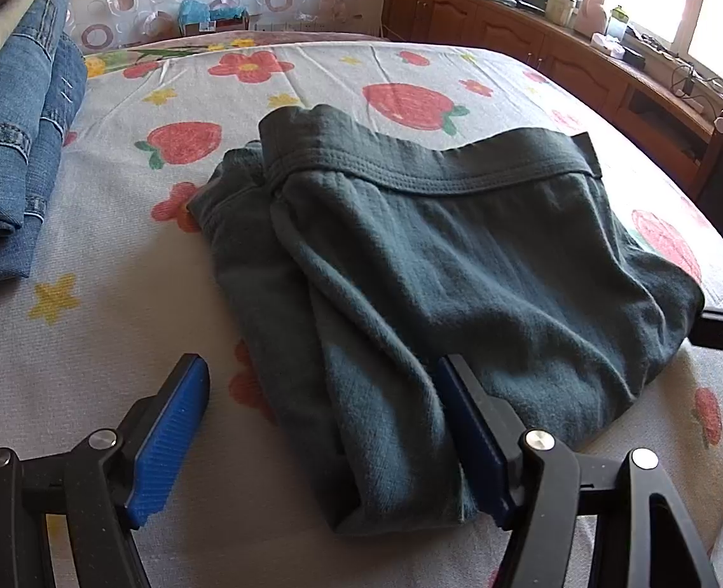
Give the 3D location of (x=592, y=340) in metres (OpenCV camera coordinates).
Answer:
(0.093, 0.020, 0.138)

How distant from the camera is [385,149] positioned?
0.494 ft

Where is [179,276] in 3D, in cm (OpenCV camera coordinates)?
(-7.2, -0.6, 14.5)

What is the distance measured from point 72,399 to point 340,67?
315 millimetres

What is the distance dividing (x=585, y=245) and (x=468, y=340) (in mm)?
81

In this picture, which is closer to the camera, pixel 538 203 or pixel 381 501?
pixel 381 501

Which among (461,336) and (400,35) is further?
(400,35)

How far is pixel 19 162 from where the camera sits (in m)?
0.11

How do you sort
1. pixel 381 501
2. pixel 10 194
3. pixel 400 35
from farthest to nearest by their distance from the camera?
pixel 400 35 > pixel 10 194 > pixel 381 501

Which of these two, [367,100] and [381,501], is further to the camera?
[367,100]

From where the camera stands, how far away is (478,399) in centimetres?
9.1

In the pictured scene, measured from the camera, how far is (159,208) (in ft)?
0.54

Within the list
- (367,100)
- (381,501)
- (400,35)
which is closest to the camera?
(381,501)

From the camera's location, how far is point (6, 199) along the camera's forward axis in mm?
105

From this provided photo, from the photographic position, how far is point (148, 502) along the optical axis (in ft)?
0.22

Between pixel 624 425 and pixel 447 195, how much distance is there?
12.7cm

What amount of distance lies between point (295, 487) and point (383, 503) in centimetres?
3.3

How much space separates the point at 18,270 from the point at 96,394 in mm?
71

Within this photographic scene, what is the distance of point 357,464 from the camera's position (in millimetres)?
92

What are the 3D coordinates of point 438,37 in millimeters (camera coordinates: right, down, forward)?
(424, -1284, 1671)

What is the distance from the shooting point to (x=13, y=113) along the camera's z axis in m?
0.11

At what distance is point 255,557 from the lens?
3.61 inches

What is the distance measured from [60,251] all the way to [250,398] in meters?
0.11
